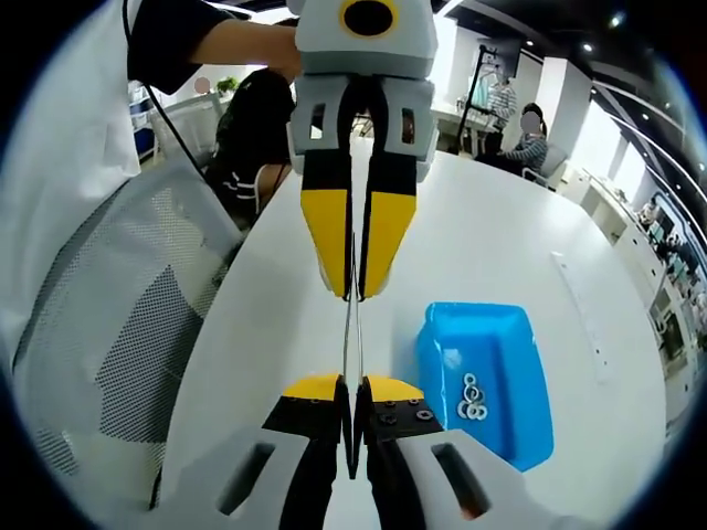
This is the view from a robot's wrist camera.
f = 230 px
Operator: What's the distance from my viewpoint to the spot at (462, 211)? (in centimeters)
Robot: About 41.1 cm
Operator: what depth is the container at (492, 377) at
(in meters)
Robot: About 0.200 m
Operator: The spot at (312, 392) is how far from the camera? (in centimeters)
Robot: About 8.4 cm
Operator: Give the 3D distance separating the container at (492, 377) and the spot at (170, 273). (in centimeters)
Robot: About 38.3 cm
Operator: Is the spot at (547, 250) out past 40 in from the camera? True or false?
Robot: False
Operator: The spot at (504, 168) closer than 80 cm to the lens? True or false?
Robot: False
